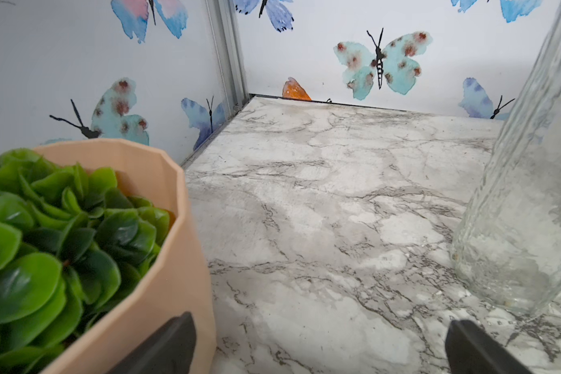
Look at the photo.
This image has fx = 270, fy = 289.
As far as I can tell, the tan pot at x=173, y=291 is 10 centimetres from the camera.
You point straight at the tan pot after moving 6 centimetres left and 0 centimetres up.
